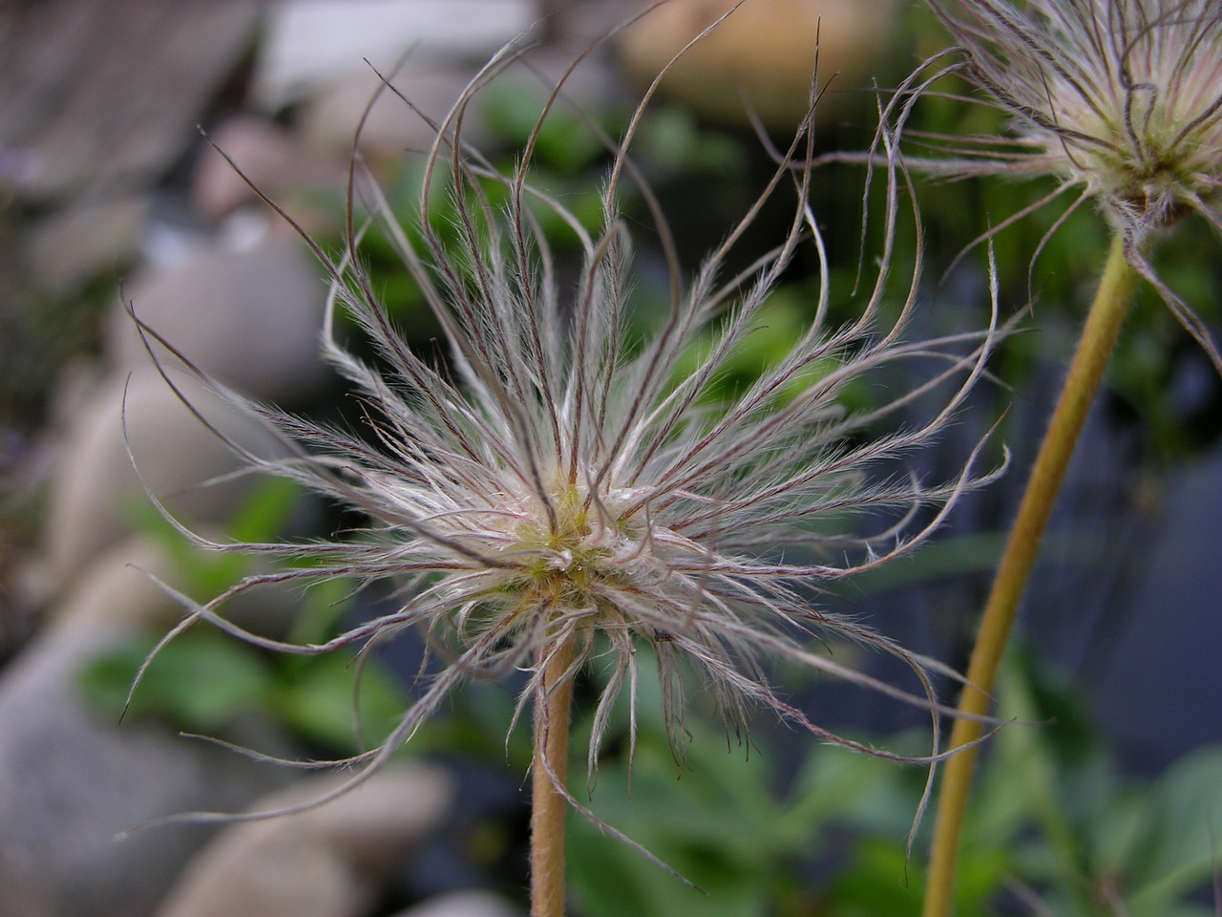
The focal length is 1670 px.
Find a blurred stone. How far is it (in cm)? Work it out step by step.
Location: (161, 465)
Edges: (34, 589), (225, 404)
Apparent span = sqrt((225 - 34)^2 + (589 - 404)^2) = 266 px
True span: about 7.5 cm
Distance = focal length * true span / apparent span = 1670 * 7.5 / 266 = 47.1 cm
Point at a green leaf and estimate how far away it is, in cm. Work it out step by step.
Location: (181, 680)
Edges: (81, 680), (271, 680)
Apparent span = 271 - 81 = 190 px
True span: about 4.5 cm
Distance = focal length * true span / apparent span = 1670 * 4.5 / 190 = 39.6 cm
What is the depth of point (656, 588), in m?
0.217
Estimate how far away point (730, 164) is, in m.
0.591
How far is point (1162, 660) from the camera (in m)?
0.430
